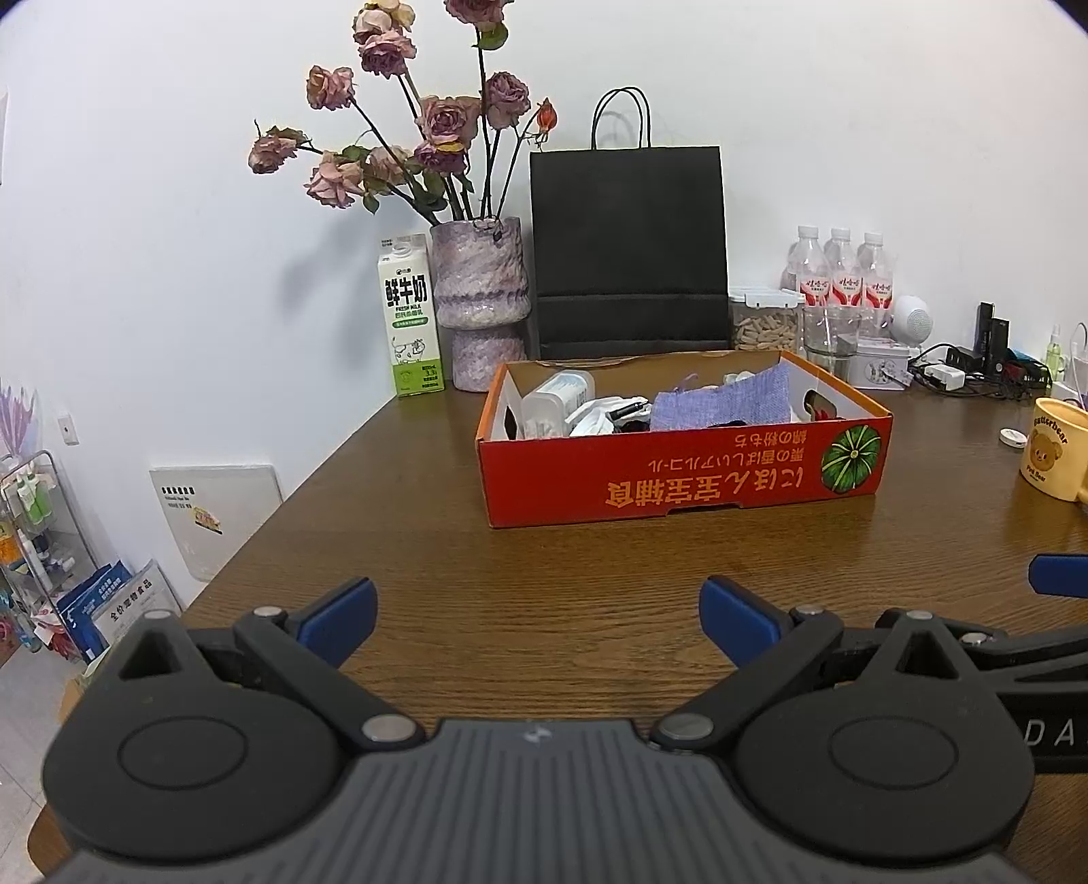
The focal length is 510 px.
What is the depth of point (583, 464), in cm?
34.8
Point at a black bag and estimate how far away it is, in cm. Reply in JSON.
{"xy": [628, 252], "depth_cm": 61.4}
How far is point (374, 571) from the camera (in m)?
0.34
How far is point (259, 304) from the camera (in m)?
0.81
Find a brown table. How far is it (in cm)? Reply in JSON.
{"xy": [557, 565], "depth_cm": 33.0}
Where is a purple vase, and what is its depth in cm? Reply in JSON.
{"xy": [480, 299], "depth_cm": 64.5}
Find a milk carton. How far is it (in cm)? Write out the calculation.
Location: (410, 315)
Endpoints: (384, 319), (434, 312)
Apparent size = √((434 - 384)² + (319 - 312)²) = 50 px
Actual size ≈ 7.3 cm
Depth = focal length · actual size / apparent size = 510 · 7.3 / 50 = 74.5 cm
